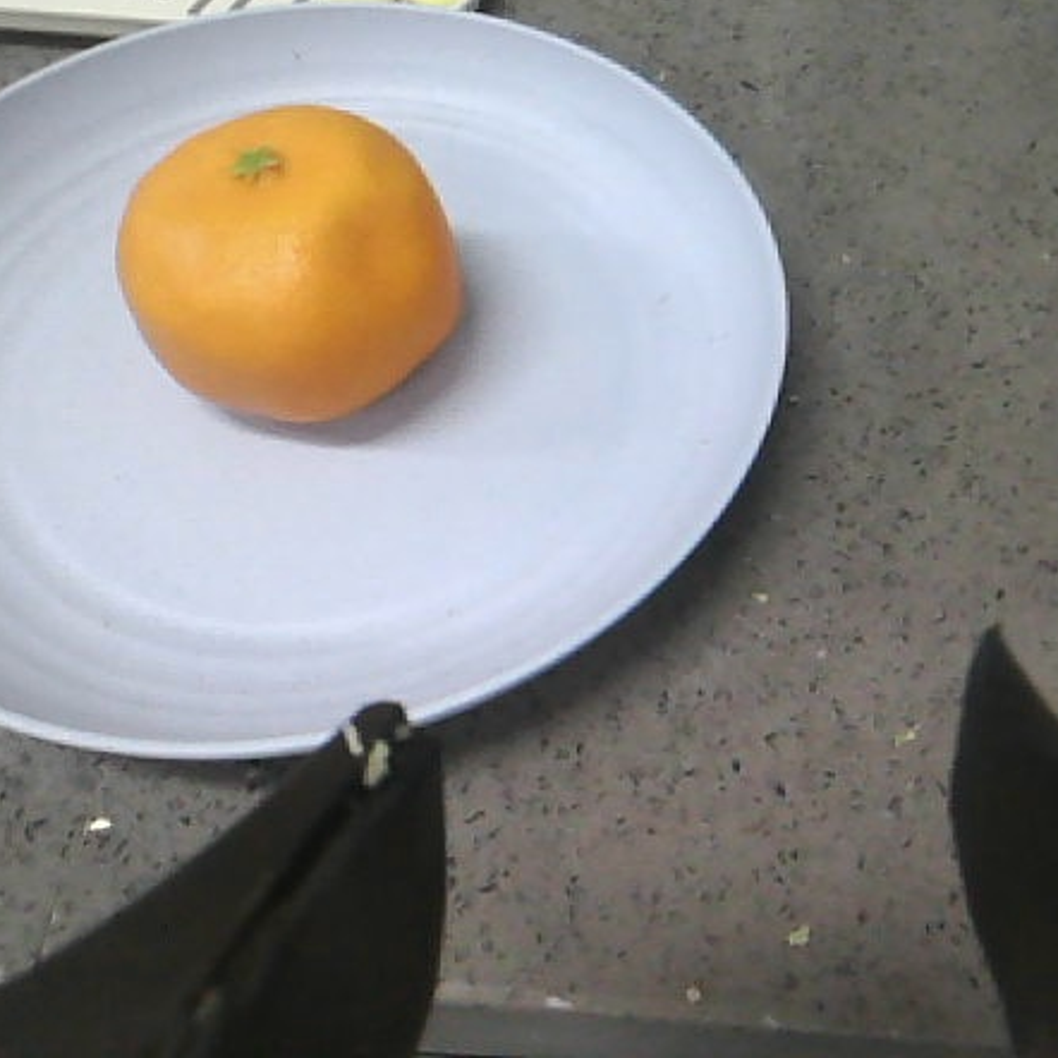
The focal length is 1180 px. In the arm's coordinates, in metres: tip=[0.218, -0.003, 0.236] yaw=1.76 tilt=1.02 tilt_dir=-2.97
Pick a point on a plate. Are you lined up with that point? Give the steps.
Plate: pixel (151, 573)
Spot straight below the gripper: (684, 1054)
Offset right in the image ≈ -0.119 m
Offset up in the image ≈ 0.097 m
Image right, in the arm's axes = (cos(yaw), sin(yaw)) = (cos(1.76), sin(1.76)) = (-0.188, 0.982)
Image up, in the arm's axes = (-sin(yaw), cos(yaw)) = (-0.982, -0.188)
Move = offset right · image right + offset up · image up = -0.119 · (-0.188, 0.982) + 0.097 · (-0.982, -0.188) = (-0.073, -0.135) m
New position = tip + move = (0.218, -0.003) + (-0.073, -0.135) = (0.145, -0.138) m
Length of the move = √((-0.073)² + (-0.135)²) = 0.153 m
Lined up (within 0.02 m)? 0.153 ≥ 0.02, so no
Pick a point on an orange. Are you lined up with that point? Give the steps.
Orange: pixel (288, 269)
Spot straight below the gripper: (684, 1054)
Offset right in the image ≈ -0.082 m
Offset up in the image ≈ 0.137 m
Image right, in the arm's axes = (cos(yaw), sin(yaw)) = (cos(1.76), sin(1.76)) = (-0.188, 0.982)
Image up, in the arm's axes = (-sin(yaw), cos(yaw)) = (-0.982, -0.188)
Move = offset right · image right + offset up · image up = -0.082 · (-0.188, 0.982) + 0.137 · (-0.982, -0.188) = (-0.119, -0.106) m
New position = tip + move = (0.218, -0.003) + (-0.119, -0.106) = (0.099, -0.109) m
Length of the move = √((-0.119)² + (-0.106)²) = 0.159 m
Lined up (within 0.02 m)? 0.159 ≥ 0.02, so no
